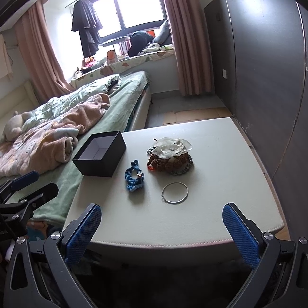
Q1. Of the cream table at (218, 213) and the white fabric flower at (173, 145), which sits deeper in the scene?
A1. white fabric flower

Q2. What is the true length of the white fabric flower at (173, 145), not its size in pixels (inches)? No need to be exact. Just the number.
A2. 4

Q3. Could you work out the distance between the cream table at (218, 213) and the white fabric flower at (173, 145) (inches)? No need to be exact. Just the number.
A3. 7

